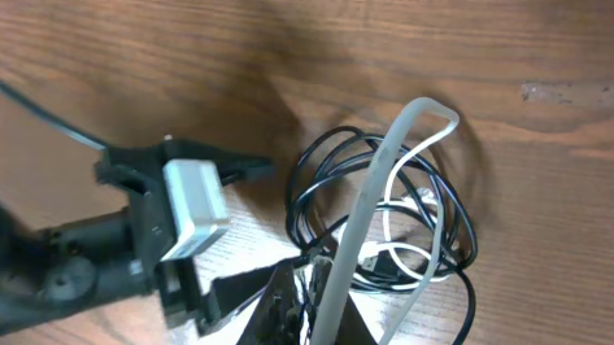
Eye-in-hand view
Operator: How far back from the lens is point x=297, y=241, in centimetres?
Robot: Close to 37.1 centimetres.
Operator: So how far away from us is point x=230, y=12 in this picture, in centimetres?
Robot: It's about 37.6 centimetres away.
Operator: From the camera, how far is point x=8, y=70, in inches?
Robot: Around 17.0 inches.
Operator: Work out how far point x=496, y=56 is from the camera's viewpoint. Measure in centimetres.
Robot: Its depth is about 33.1 centimetres.
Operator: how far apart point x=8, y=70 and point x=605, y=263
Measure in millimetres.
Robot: Approximately 583 millimetres.
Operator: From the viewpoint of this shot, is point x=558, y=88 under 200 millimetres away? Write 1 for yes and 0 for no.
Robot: 0
